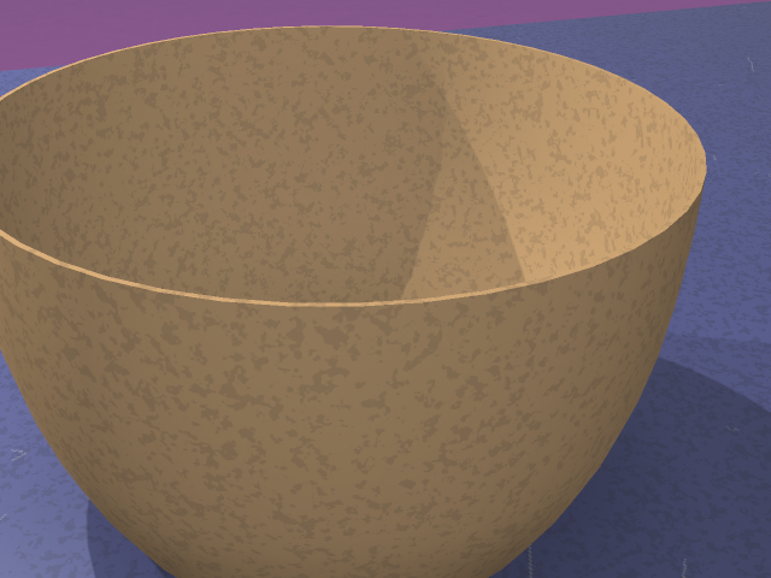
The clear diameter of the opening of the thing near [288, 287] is 186 millimetres.
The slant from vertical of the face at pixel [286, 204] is 15 degrees.
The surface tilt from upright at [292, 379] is 3 degrees.
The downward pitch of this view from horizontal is 30 degrees.
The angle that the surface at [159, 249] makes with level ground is 75 degrees.
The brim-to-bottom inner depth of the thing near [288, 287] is 103 millimetres.
